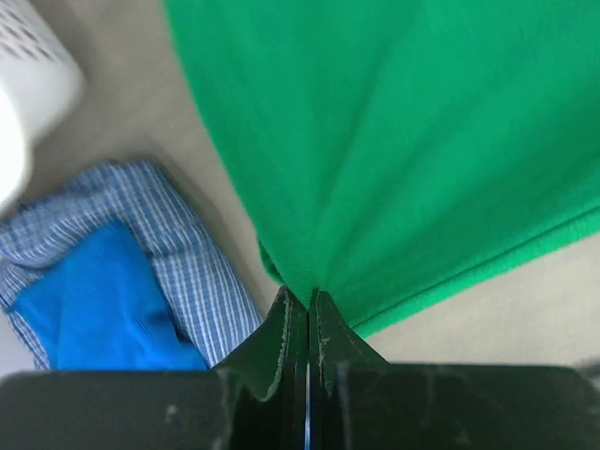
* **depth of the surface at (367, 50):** 222 mm
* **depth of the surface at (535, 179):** 224 mm
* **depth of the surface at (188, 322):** 274 mm
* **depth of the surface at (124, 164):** 263 mm
